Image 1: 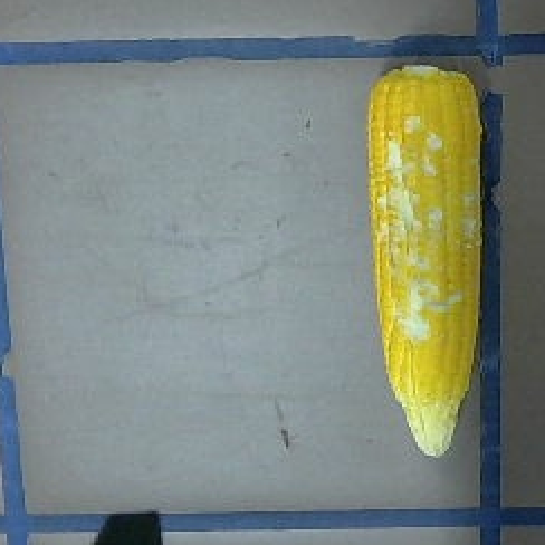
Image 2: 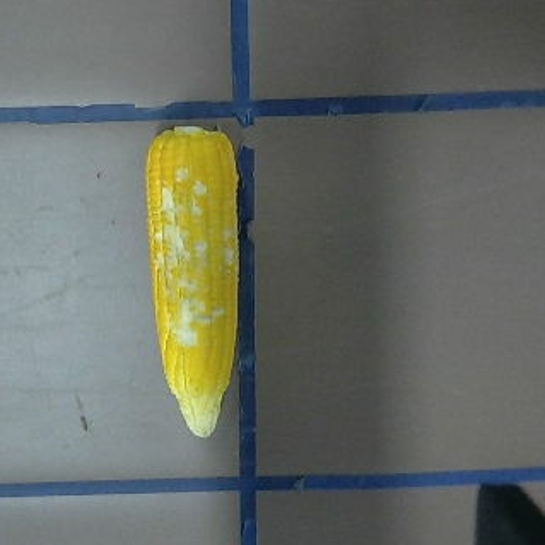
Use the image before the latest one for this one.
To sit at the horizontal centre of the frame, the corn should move left.
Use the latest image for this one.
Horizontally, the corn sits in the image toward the left.
